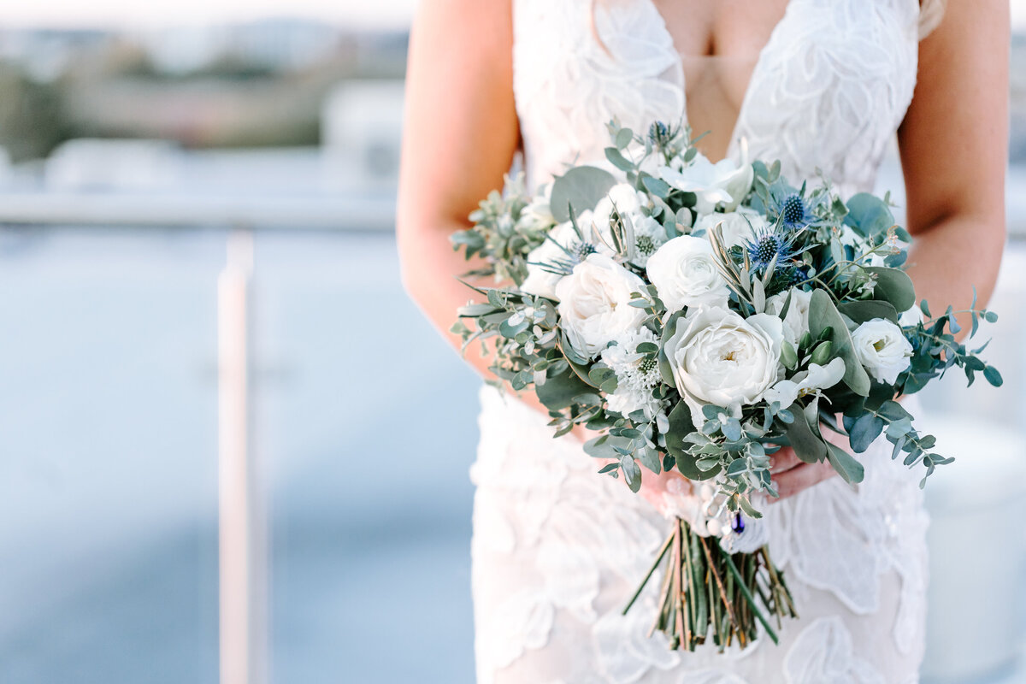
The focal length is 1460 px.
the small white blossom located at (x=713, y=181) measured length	6.4 centimetres
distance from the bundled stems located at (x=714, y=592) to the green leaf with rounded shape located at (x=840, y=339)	30.0 centimetres
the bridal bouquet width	31.7 centimetres
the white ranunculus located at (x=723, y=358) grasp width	7.4 centimetres
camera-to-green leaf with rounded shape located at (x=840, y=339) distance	95.4 centimetres
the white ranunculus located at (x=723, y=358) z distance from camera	95.9 centimetres
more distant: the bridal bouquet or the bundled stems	the bundled stems
